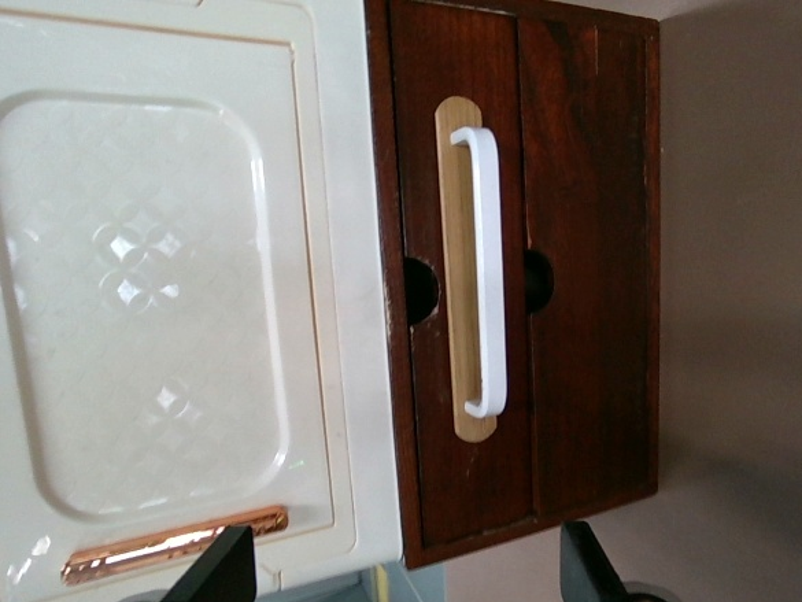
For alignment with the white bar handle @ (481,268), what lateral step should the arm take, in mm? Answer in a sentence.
The lateral offset of the white bar handle @ (481,268) from the gripper fingertips is 34 millimetres right.
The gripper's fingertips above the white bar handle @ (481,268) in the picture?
No.
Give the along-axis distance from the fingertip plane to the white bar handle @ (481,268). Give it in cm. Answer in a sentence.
Along where the gripper points, the separation between its tips and the white bar handle @ (481,268) is 14 centimetres.
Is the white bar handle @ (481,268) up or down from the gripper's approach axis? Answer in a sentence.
In gripper coordinates, pointing straight at the white bar handle @ (481,268) requires the gripper to move up.
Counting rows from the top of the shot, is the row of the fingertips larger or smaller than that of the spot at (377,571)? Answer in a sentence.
The row number is smaller for the fingertips.
